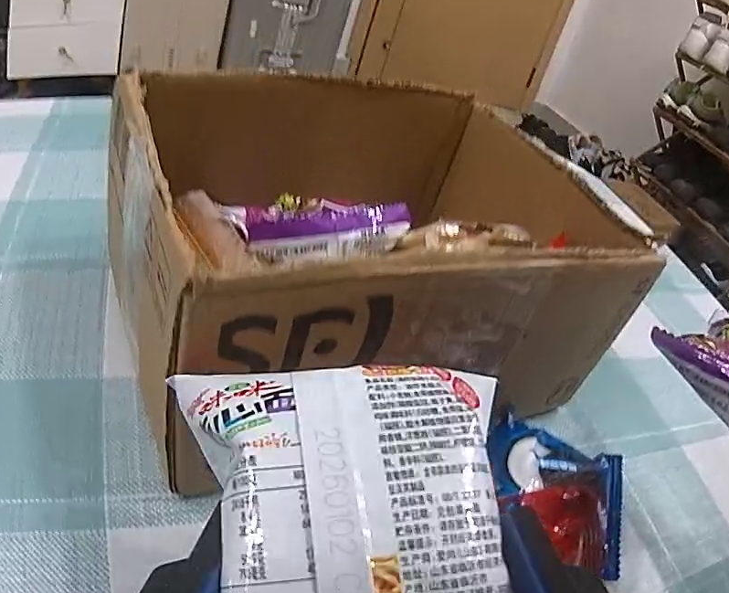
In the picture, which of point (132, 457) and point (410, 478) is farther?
point (132, 457)

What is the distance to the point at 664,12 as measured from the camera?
7.408ft

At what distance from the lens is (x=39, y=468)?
23.3 cm

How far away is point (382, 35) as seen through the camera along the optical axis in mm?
2639

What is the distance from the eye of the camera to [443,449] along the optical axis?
0.114 meters

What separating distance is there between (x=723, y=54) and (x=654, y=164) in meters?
0.614

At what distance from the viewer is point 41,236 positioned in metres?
0.368

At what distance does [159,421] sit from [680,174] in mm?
2386

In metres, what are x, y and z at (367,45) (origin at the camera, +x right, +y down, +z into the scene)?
(0.011, -1.283, 2.664)

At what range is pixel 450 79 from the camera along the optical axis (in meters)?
2.917

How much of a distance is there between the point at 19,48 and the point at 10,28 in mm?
97

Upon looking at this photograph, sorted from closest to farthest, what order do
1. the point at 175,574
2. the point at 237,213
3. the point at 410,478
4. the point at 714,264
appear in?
1. the point at 175,574
2. the point at 410,478
3. the point at 237,213
4. the point at 714,264

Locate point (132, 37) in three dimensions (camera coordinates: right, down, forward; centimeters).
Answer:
(-85.6, -99.5, 182.5)

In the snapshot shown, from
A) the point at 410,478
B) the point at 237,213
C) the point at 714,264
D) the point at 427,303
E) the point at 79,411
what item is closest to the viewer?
the point at 410,478

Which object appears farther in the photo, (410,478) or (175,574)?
(410,478)

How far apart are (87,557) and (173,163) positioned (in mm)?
237

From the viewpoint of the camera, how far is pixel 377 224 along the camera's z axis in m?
0.345

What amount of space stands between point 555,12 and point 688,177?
54.06 inches

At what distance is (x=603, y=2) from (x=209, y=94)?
3.138 metres

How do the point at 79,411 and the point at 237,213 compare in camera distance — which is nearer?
the point at 79,411

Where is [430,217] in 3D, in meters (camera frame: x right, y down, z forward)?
(0.054, -0.065, 0.458)

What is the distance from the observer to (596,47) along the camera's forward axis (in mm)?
2730

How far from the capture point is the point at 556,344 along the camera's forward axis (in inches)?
11.17
